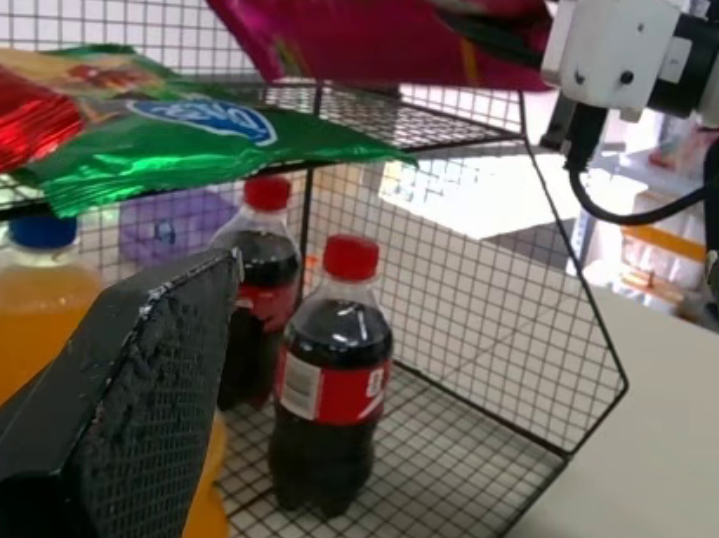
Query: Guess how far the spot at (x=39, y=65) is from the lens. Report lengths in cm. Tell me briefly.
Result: About 28.5 cm.
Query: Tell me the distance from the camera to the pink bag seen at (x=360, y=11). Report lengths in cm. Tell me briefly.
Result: I'd say 32.0 cm.
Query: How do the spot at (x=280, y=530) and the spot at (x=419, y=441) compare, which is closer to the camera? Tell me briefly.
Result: Going with the spot at (x=280, y=530).
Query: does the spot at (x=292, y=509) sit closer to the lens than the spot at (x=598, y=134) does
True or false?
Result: False.
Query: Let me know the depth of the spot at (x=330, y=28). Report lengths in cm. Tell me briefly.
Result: I'd estimate 32.8 cm.
